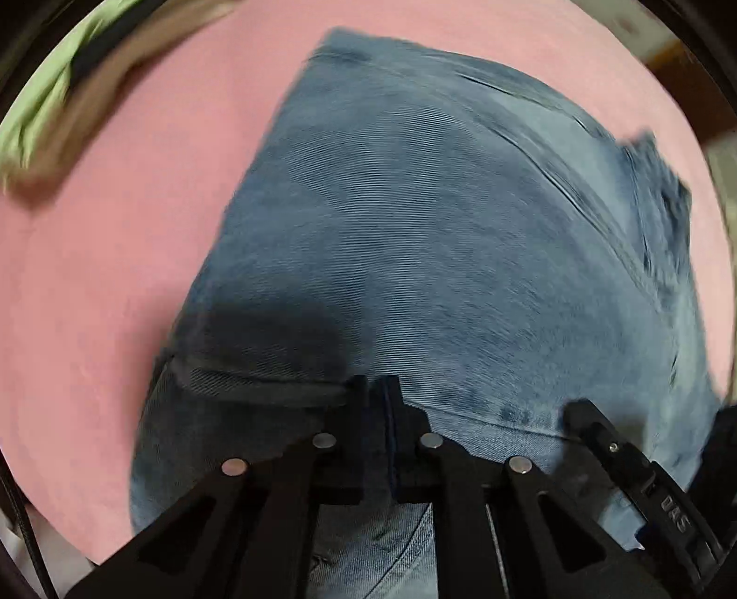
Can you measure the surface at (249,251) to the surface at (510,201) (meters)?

About 0.127 m apart.

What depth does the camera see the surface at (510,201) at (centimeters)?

Looks like 13.0 cm.

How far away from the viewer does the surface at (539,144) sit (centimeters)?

14.5 cm from the camera.

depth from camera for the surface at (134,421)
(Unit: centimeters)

Depth: 9.1 cm.

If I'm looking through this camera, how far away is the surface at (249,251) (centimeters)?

10.7 cm.

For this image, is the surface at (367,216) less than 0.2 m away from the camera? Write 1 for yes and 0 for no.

1

